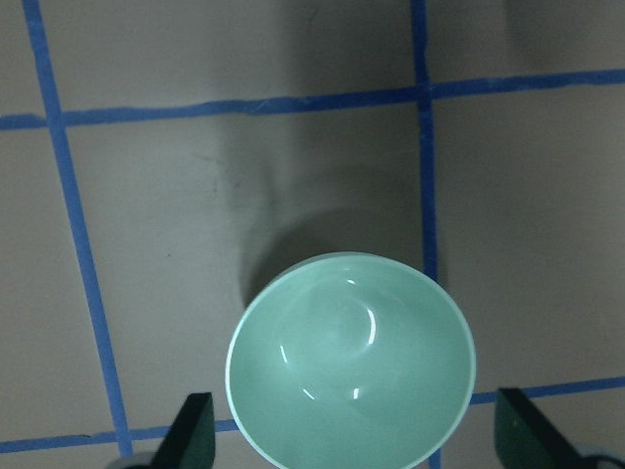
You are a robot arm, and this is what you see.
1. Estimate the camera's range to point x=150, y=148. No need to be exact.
30 centimeters
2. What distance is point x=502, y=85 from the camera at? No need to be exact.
30 centimeters
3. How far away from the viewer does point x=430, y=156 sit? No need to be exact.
31 centimeters
